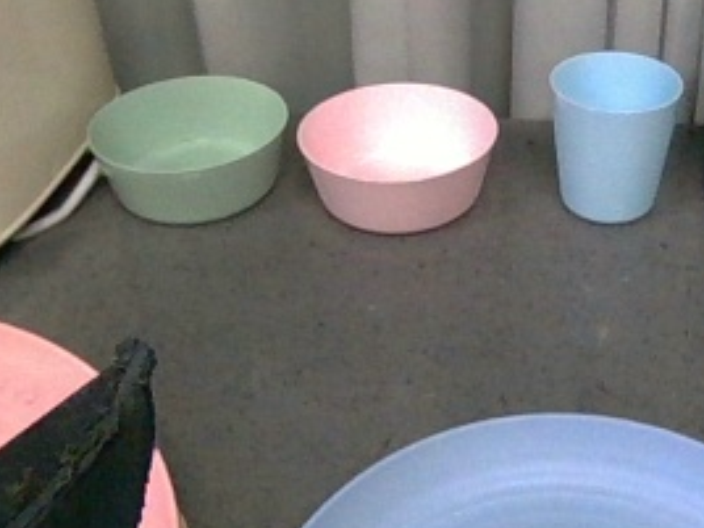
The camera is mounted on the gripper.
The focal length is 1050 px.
If you guide a person sharing the camera's view toward the green bowl at pixel (185, 145) by clock directions, with 12 straight ahead, is it closer to 3 o'clock or 9 o'clock?
9 o'clock.
Which side edge, left or right, could the green bowl at pixel (185, 145) reach with the shorter sideways trip?
Left.
